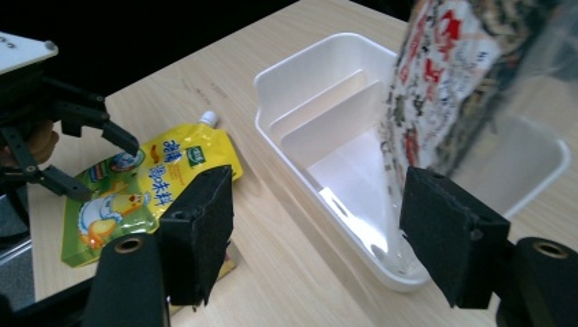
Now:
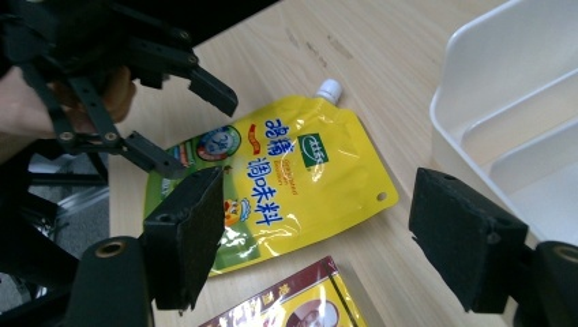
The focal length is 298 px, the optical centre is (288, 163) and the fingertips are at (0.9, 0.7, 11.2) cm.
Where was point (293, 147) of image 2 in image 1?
[182, 156]
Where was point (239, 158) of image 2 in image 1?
[142, 167]
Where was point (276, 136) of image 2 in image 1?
[170, 151]
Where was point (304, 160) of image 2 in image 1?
[189, 162]
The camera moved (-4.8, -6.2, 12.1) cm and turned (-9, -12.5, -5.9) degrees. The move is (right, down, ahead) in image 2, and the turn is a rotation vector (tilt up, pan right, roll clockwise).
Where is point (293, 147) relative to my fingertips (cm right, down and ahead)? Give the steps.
Match in image 1: (182, 156)
Lens distortion: small
Without the rotation = (182, 156) rotated by (9, 12.5, 5.9) degrees = (253, 103)
Disparity in y = 103 - 147 = -44 px
Pixels from centre = 103 - 163 = -60 px
Depth = (focal length * move down - pixels from centre * move ahead) / disparity = (298 * (-6.2) - (-60) * 12.1) / (-44) = (-1847.6 - (-726)) / (-44) = -1121.6 / (-44) = 25.5 cm
Right of the camera = (x - centre x) * depth / focal length = (293 - 288) * 25.5 / 298 = 0.4 cm
Down from the camera = (y - centre y) * depth / focal length = (147 - 163) * 25.5 / 298 = -1.4 cm
Offset = (right, down, depth) - fingertips = (0.4, -1.4, 25.5) - (0.9, 0.7, 11.2) = (-0.5, -2.1, 14.3) cm
Between the fingers? no
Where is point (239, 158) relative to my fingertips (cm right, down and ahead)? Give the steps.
Match in image 1: (142, 167)
Lens distortion: small
Without the rotation = (142, 167) rotated by (9, 12.5, 5.9) degrees = (217, 110)
Disparity in y = 110 - 158 = -48 px
Pixels from centre = 110 - 163 = -53 px
Depth = (focal length * move down - pixels from centre * move ahead) / disparity = (298 * (-6.2) - (-53) * 12.1) / (-48) = (-1847.6 - (-641.3)) / (-48) = -1206.3 / (-48) = 25.1 cm
Right of the camera = (x - centre x) * depth / focal length = (239 - 288) * 25.1 / 298 = -4.1 cm
Down from the camera = (y - centre y) * depth / focal length = (158 - 163) * 25.1 / 298 = -0.4 cm
Offset = (right, down, depth) - fingertips = (-4.1, -0.4, 25.1) - (0.9, 0.7, 11.2) = (-5.0, -1.1, 13.9) cm
Between the fingers? no
